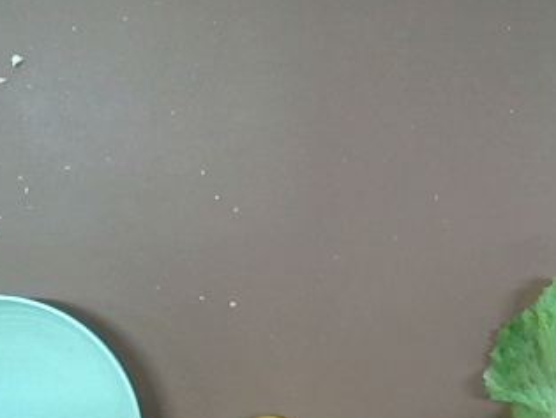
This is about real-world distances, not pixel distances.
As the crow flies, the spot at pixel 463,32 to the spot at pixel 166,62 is 21 centimetres.
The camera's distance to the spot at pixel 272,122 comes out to 49 centimetres.
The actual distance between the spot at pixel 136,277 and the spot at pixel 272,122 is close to 15 centimetres.
